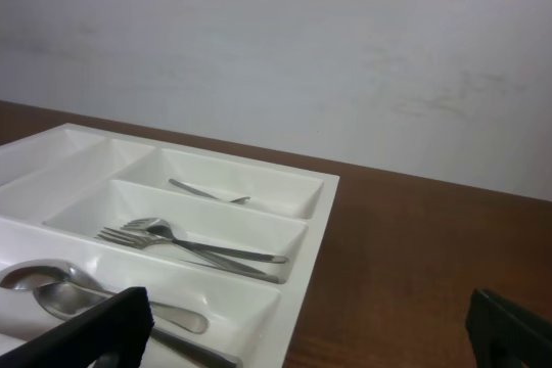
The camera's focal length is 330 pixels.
- fingertips to the thin metal utensil seen at (173, 182) along approach axis: 36.7cm
- lateral gap from the fingertips to the spoon seen at (35, 274): 23.6cm to the left
- required lateral move for the thin metal utensil seen at (173, 182): Left
- remaining stroke from the jaw tips to the spoon seen at (35, 274): 15.3cm
